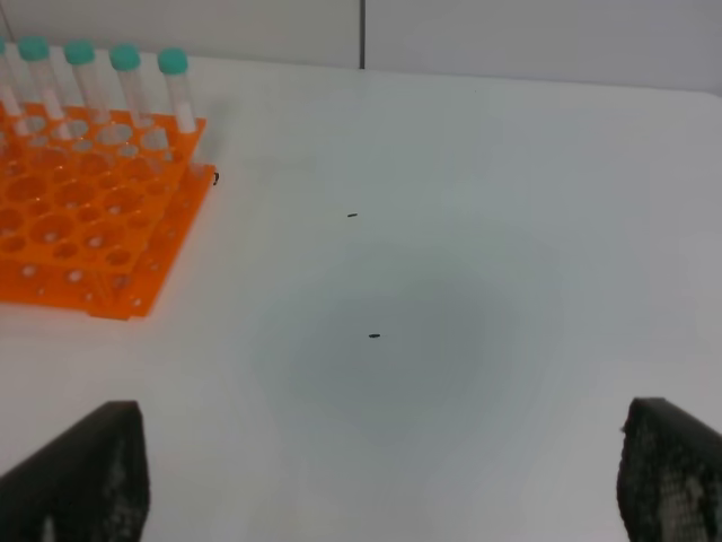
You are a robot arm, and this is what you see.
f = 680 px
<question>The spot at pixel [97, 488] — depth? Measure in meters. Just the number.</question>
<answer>0.101</answer>
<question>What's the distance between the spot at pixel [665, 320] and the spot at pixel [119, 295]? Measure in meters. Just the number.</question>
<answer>0.384</answer>
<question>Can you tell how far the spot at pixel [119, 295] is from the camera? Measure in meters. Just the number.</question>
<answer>0.484</answer>
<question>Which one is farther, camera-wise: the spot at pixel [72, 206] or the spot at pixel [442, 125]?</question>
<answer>spot at pixel [442, 125]</answer>
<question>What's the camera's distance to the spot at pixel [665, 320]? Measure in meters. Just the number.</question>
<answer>0.479</answer>
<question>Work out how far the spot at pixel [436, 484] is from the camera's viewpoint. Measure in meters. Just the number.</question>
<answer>0.400</answer>
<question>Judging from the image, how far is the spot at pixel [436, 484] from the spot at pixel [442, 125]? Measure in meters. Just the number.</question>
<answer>0.355</answer>
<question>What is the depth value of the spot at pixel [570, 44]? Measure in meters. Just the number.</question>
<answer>0.655</answer>
